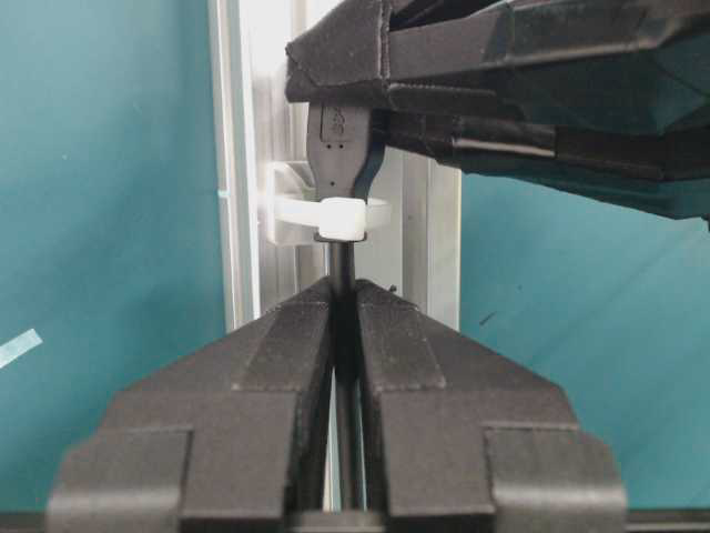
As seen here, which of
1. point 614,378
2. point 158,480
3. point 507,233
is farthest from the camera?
point 614,378

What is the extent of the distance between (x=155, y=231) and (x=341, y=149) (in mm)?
63

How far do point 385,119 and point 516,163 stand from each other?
0.034 metres

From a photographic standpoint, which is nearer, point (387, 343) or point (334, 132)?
point (387, 343)

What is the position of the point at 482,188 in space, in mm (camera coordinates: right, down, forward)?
(41, -29, 232)

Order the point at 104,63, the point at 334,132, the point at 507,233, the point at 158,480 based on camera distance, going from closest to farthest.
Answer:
the point at 158,480, the point at 334,132, the point at 104,63, the point at 507,233

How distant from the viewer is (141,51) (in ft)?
0.593

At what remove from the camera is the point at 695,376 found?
0.291 m

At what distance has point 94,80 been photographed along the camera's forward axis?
0.177 metres

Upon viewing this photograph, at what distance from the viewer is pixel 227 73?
180 mm

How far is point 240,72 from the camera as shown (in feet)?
0.549

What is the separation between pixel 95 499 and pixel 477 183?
0.183 meters

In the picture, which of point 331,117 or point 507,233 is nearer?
point 331,117

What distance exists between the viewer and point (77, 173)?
180mm

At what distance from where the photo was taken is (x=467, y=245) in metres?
0.234

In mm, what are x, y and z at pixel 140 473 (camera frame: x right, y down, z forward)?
(-21, 19, 70)

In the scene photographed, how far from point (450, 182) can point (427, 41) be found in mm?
85

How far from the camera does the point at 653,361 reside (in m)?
0.280

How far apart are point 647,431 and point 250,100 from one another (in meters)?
0.211

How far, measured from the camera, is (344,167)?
15.6cm

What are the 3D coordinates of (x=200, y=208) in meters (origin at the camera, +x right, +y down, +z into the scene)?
(-0.042, -0.019, 0.194)

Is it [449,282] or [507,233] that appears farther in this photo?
[507,233]

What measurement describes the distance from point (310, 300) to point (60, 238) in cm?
7.9
